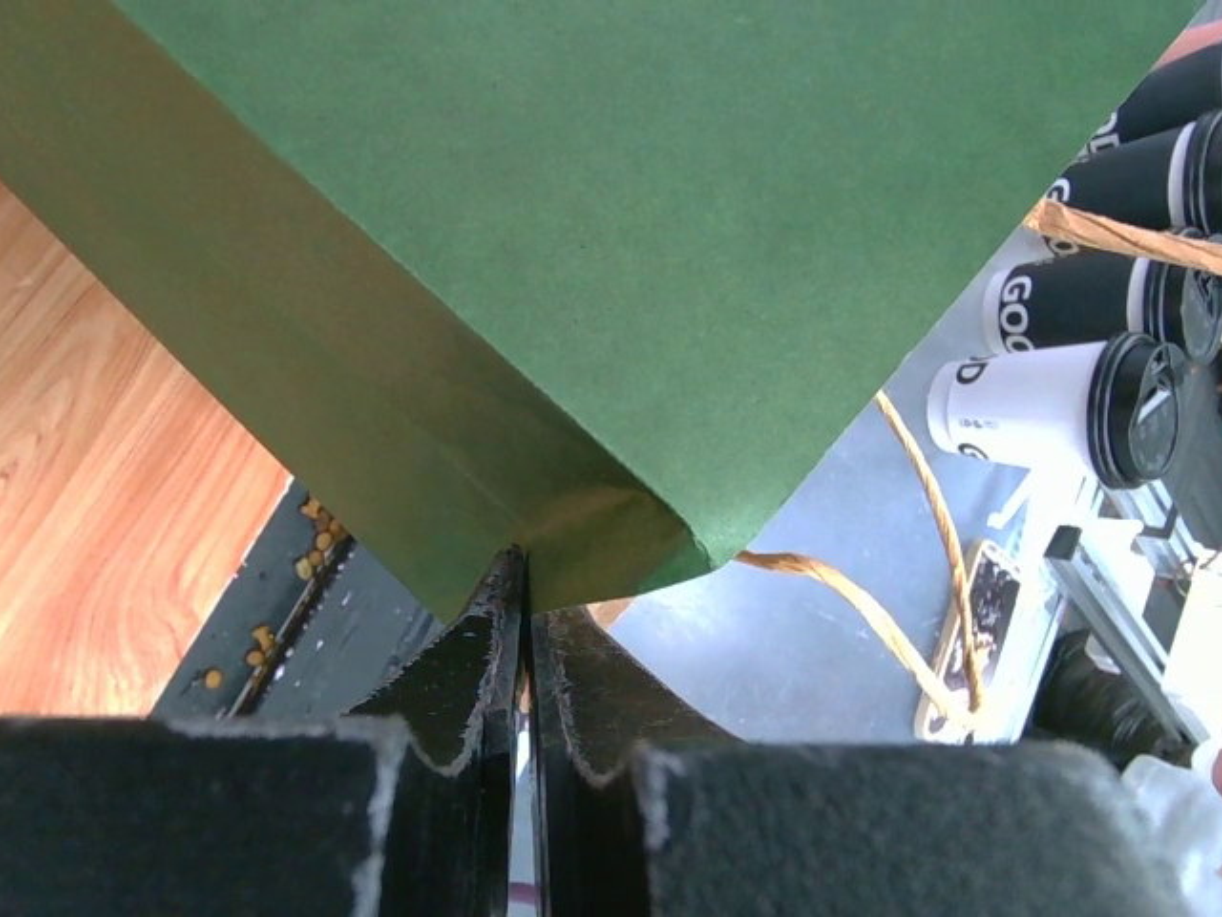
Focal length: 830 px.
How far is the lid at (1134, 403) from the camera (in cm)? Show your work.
Real span ≈ 8.4 cm
Endpoints: (1134, 335), (1134, 486)
Span in the image = 486 - 335 = 151 px
Distance = focal length × real span / span in the image = 830 × 8.4 / 151 = 46.2 cm
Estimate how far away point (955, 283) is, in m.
0.106
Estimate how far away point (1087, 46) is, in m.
0.122
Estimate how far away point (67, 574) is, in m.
0.269
